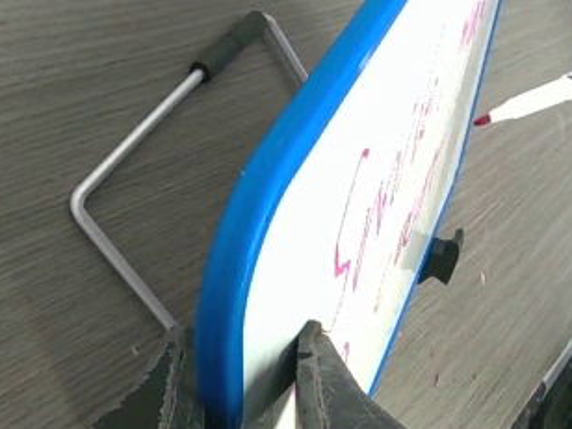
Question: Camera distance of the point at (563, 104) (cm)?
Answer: 66.3

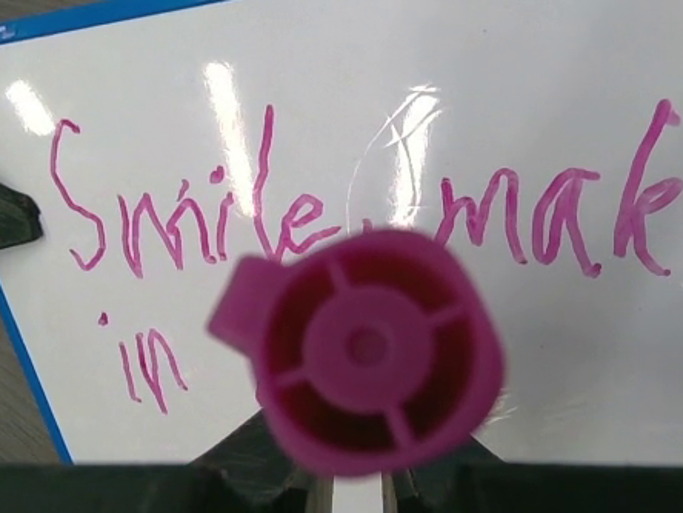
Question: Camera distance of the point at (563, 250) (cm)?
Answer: 14.4

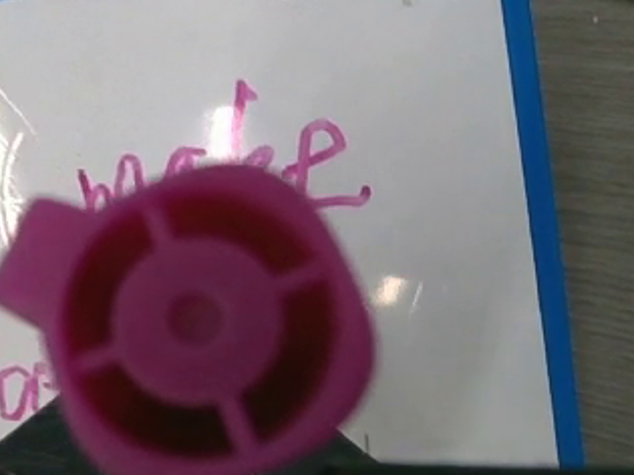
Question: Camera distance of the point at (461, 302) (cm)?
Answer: 20.2

